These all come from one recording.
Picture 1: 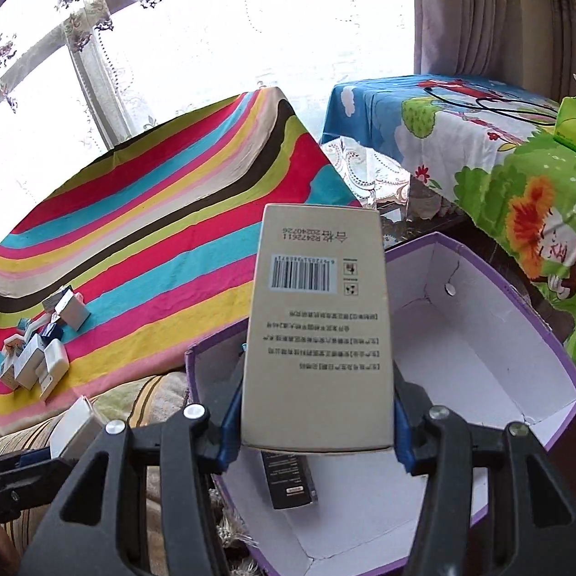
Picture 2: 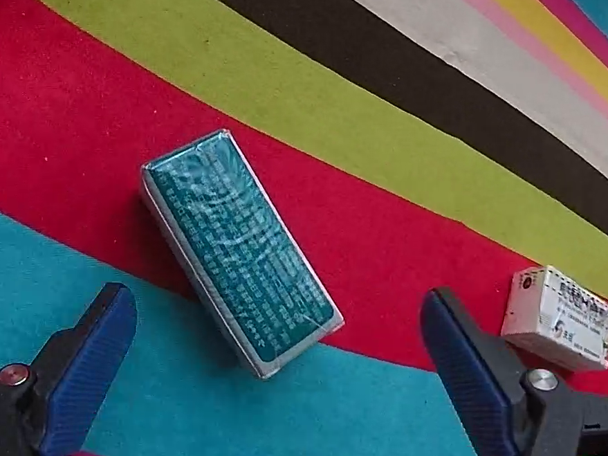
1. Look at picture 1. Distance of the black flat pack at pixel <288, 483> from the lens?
8.4in.
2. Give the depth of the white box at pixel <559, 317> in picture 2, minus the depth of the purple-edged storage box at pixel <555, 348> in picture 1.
-1.3in.
